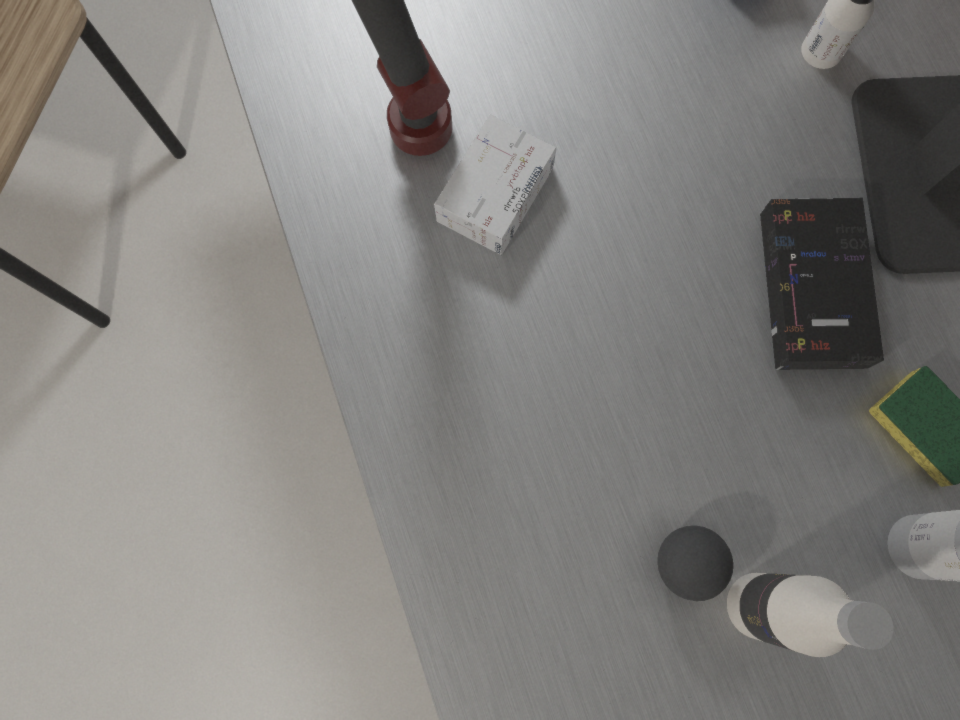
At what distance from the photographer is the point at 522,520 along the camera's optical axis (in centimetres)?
78.7

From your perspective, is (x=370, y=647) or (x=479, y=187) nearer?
(x=479, y=187)

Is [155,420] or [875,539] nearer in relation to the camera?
[875,539]

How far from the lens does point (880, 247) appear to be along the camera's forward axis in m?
0.837

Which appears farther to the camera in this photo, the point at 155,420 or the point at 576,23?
the point at 155,420

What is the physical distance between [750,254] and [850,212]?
0.102m

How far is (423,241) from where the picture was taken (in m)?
0.855

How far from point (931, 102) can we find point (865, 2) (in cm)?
14.8

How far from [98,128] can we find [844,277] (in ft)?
4.977

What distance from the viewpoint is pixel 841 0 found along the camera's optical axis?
32.05 inches

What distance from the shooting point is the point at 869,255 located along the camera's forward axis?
80.7 cm

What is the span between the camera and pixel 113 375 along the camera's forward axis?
1.581 meters

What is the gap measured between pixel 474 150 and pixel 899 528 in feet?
1.790

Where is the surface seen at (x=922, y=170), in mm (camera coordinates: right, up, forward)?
(459, 196, 850)

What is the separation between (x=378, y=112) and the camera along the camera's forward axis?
2.923ft

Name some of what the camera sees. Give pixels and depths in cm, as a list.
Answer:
- sponge (924, 423): 77.6 cm
- bottle (805, 614): 60.3 cm

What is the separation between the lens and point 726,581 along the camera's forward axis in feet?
2.363

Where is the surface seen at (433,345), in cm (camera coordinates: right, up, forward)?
(-4.7, 1.5, 82.9)
